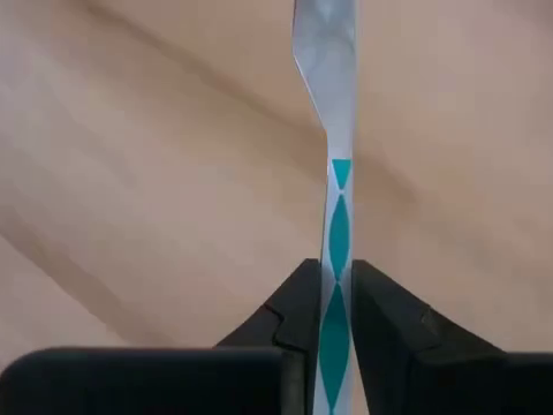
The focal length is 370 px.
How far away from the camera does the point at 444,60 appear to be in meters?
0.179

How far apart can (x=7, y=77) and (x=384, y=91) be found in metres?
0.215

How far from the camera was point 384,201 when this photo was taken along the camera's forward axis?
0.172m

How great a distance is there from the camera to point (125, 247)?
19.4 centimetres

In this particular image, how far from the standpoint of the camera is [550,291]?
0.494 feet

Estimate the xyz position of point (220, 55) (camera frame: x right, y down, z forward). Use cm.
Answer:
(-2.9, -8.2, 20.4)

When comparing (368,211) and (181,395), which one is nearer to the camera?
(181,395)

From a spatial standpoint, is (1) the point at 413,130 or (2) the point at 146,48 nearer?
(1) the point at 413,130

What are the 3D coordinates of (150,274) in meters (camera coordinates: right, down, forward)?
(-0.061, 0.033, 0.188)

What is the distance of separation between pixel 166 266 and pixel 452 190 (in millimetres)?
141

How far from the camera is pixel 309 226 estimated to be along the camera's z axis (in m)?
0.177

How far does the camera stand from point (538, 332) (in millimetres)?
149

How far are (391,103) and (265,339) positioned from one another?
15.1 centimetres

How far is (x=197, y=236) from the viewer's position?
0.187 meters

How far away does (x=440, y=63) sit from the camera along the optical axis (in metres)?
0.179

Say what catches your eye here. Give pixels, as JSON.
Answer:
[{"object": "slim knife", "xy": [330, 137]}]

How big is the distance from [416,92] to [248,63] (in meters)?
0.088
